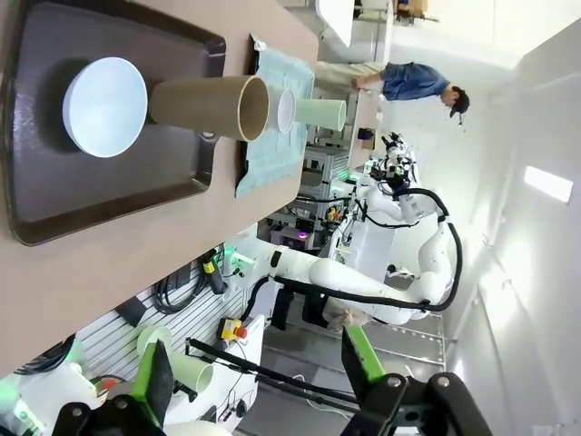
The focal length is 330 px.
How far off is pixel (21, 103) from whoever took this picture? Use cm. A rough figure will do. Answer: Roughly 25 cm
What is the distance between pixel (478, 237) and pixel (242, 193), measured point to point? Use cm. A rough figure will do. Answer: Roughly 449 cm
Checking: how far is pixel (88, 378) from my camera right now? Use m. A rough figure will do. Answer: Roughly 0.58 m
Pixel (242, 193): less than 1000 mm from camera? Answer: Yes
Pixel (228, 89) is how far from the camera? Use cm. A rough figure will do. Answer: Roughly 37 cm
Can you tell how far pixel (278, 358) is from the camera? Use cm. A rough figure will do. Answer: Roughly 378 cm
